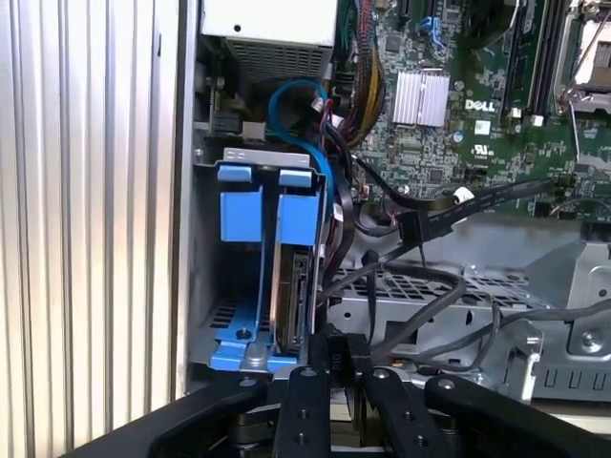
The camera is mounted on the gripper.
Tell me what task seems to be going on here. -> The gripper seems to be working inside an open computer, perhaps handling a part or cable near the drive bay.
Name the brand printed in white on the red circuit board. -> The circuit board is actually green, and the brand printed on it is Dell.
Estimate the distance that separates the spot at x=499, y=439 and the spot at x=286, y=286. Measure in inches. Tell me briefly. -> 5.3 inches
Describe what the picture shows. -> A black gripper reaches into an open computer case with blue drive caddies, bundled cables and a green Dell circuit board, beside a ridged, light-coloured panel on the left.
